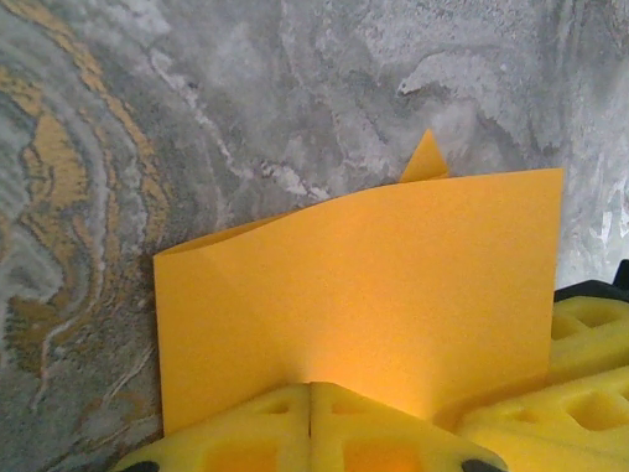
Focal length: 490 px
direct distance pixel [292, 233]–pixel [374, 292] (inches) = 1
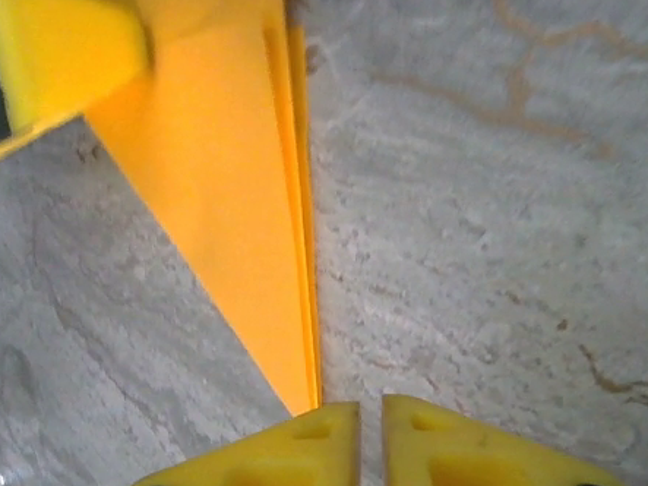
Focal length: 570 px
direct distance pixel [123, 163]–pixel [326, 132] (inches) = 3
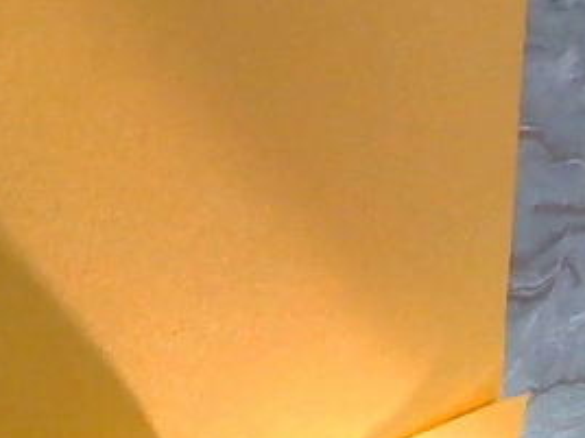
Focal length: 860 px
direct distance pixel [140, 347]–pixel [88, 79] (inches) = 1
